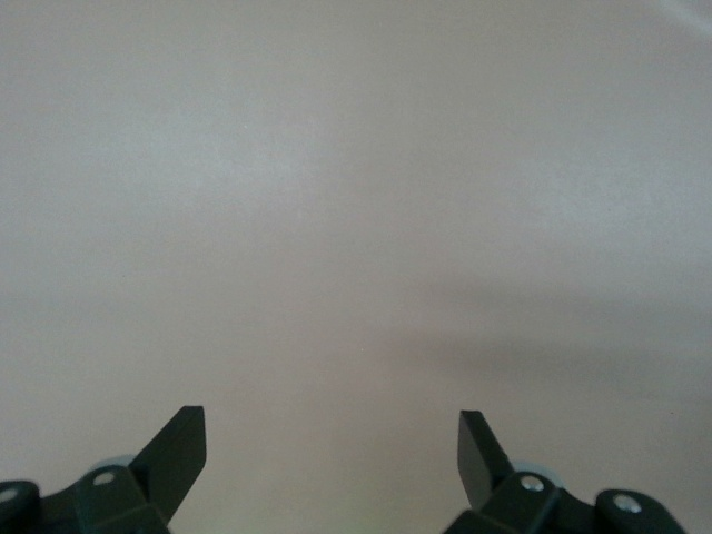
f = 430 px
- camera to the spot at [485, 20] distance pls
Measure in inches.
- 22.3 inches
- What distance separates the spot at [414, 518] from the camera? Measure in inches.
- 25.0 inches
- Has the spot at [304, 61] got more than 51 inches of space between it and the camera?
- no
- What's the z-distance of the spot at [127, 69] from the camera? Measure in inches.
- 22.5 inches
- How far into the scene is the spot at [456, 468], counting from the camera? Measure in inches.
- 24.7 inches
